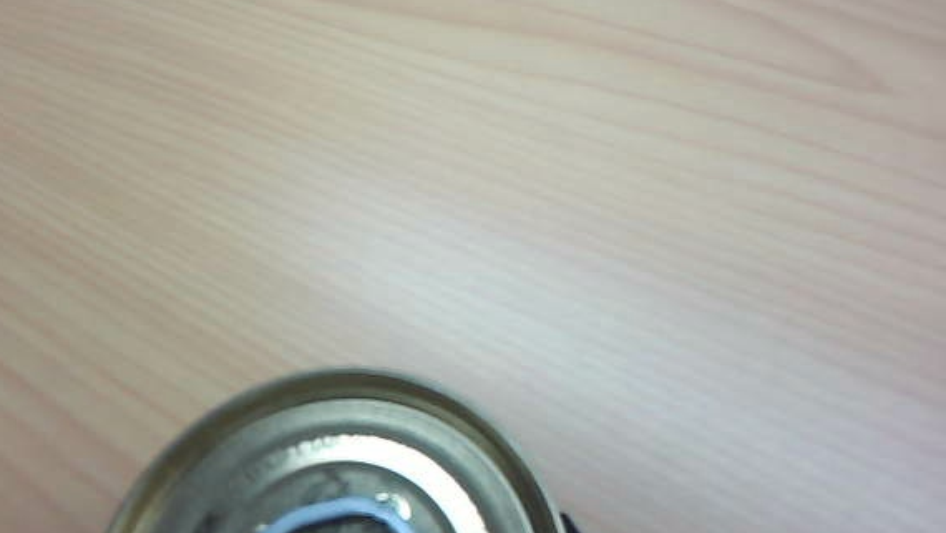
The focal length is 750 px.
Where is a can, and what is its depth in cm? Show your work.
Position in the image: (379, 442)
Edge pixels: (118, 513), (558, 513)
Size in the image = 558 − 118 = 440 px
Physical size ≈ 5.3 cm
Depth = focal length × physical size / size in the image = 750 × 5.3 / 440 = 9.0 cm
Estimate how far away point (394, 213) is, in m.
0.174
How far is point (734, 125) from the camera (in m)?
0.185
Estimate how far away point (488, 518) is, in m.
0.090
